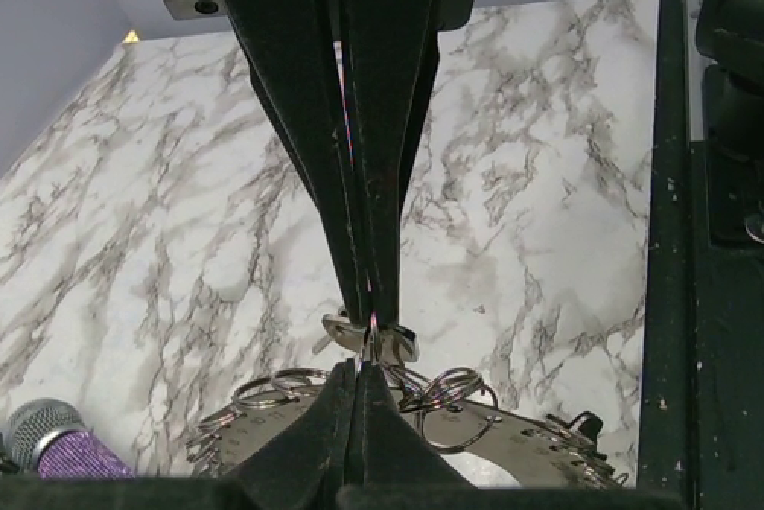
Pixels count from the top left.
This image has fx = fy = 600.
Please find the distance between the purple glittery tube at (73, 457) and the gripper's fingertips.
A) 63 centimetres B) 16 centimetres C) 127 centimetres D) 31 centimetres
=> D
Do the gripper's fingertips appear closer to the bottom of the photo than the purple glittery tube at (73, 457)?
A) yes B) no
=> B
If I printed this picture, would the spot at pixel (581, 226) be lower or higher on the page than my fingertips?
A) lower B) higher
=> B
